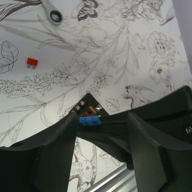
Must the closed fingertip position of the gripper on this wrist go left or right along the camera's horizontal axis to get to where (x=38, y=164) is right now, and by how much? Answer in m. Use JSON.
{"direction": "left", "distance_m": 0.025}

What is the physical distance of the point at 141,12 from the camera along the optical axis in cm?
47.4

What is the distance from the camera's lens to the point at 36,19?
0.33 metres

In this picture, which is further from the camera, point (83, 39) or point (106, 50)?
point (106, 50)

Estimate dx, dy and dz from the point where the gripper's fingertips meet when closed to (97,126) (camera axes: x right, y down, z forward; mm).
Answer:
(0, 13, 11)

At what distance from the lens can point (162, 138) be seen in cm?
8.2

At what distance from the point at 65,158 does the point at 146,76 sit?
40.8cm

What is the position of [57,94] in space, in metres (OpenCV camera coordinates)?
(-0.082, -0.003, 0.339)

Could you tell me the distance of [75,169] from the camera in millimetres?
344

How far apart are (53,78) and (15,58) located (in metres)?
0.08

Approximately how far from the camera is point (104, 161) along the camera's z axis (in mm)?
378

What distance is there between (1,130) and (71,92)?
0.15 meters

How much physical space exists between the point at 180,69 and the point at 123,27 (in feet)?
0.87

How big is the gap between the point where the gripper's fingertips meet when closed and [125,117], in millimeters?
32

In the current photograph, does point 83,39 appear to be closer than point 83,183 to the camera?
No

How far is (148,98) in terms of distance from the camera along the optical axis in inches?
18.09

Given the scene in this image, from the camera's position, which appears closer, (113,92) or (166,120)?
(166,120)

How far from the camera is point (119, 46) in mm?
425

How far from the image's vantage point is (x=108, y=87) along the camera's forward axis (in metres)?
0.40

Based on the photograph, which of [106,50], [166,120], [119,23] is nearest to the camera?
[166,120]

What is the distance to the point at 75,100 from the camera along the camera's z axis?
1.166 ft

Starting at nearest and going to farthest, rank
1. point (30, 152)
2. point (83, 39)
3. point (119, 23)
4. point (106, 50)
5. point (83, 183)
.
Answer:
point (30, 152)
point (83, 183)
point (83, 39)
point (106, 50)
point (119, 23)

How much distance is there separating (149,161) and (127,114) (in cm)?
8.8

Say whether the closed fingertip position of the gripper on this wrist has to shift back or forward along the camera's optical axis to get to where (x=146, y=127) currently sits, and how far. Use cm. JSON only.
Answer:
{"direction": "back", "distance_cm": 4.9}

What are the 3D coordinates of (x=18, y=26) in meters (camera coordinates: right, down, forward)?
(-0.153, -0.136, 0.314)

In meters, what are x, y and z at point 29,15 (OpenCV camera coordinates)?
(-0.135, -0.166, 0.326)

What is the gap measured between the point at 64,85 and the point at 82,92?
45 millimetres
